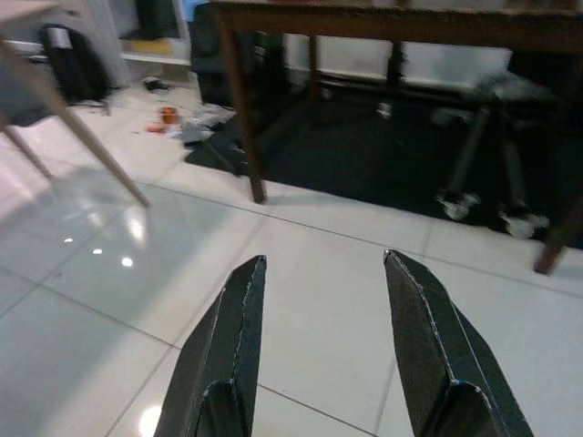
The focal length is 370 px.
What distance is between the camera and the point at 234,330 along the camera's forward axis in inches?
2.91

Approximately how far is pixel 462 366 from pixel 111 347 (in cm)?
97.9

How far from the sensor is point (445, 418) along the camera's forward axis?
2.73 inches

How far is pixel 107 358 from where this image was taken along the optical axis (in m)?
0.862

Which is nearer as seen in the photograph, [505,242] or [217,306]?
[217,306]

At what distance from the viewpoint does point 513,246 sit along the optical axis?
1.027 m

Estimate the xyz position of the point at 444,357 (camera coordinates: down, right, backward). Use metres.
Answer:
(0.026, 0.028, -0.068)

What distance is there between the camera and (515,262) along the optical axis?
0.981m

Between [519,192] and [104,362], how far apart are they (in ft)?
3.754

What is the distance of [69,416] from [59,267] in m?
0.454

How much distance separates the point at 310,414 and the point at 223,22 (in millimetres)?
901

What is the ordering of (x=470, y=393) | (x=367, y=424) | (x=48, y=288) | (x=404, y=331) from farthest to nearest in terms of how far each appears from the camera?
1. (x=48, y=288)
2. (x=367, y=424)
3. (x=404, y=331)
4. (x=470, y=393)

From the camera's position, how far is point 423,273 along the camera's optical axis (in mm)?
100

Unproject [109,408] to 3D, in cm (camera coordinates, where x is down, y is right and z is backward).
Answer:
(40.9, -39.2, -78.6)

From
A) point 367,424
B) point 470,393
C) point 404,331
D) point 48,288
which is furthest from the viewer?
point 48,288

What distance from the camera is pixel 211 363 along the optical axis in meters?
0.067

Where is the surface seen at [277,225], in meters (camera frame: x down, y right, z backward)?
(0.025, -0.050, -1.160)

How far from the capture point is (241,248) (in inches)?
42.86

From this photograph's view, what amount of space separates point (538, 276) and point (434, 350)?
3.496ft

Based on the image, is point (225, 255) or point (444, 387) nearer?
point (444, 387)

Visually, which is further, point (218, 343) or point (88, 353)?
point (88, 353)

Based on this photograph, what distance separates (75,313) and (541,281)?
119.8cm

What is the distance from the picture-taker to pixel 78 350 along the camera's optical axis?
87.9cm
